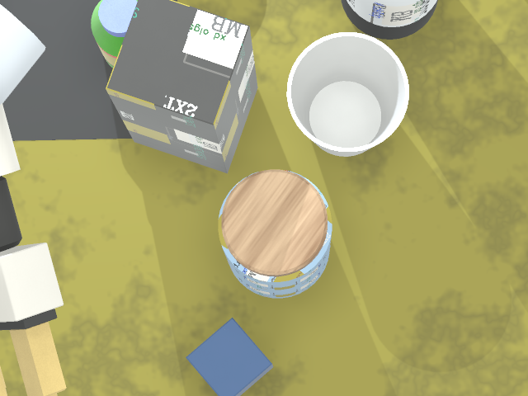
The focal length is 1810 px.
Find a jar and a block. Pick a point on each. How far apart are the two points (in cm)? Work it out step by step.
Jar: pixel (275, 233), depth ≈ 122.0 cm
Block: pixel (229, 360), depth ≈ 131.0 cm
Offset in the image plane ≈ 10.0 cm
Depth offset = 131.0 - 122.0 = 9.0 cm
Total distance = √(offset in the image plane² + depth offset²) = √(10.0² + 9.0²) = 13.5 cm
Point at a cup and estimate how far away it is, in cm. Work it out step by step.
Position in the image: (347, 92)
Edge pixels: (305, 49), (390, 134)
Size in the image = √((390 - 305)² + (134 - 49)²) = 120 px
Actual size ≈ 8.6 cm
Distance from the camera = focal length × actual size / size in the image = 1810 × 8.6 / 120 = 129.7 cm
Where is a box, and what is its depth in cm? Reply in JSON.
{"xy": [185, 82], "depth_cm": 118.2}
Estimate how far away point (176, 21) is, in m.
1.189
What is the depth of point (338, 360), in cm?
135.3
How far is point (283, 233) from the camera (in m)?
1.220
